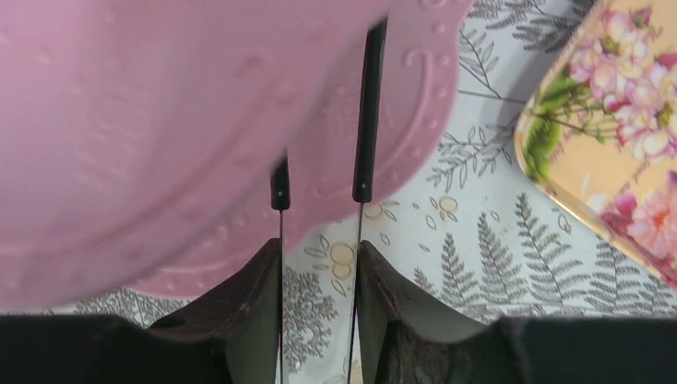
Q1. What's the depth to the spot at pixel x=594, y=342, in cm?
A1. 3.4 cm

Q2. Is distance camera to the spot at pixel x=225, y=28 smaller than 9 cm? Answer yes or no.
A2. no

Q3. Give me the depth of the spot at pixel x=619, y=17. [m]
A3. 0.172 m

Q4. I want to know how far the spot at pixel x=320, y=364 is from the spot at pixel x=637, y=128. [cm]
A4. 17.5 cm

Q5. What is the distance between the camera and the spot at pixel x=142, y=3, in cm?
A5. 15.9 cm

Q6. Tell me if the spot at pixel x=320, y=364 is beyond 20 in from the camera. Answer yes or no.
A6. no

